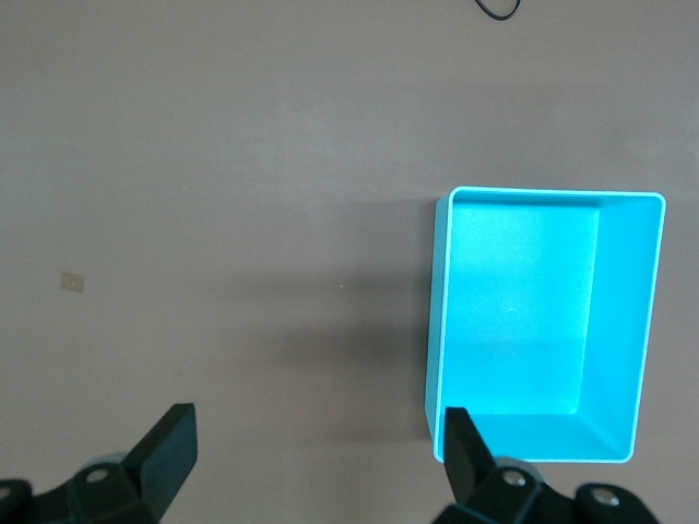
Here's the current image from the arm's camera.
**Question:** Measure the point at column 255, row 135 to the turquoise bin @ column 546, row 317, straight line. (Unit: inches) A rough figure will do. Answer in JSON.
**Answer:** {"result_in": 18}

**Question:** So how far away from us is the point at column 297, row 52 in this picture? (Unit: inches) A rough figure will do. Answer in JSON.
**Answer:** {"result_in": 21}

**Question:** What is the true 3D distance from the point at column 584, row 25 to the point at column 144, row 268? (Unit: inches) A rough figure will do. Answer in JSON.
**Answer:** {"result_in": 25}

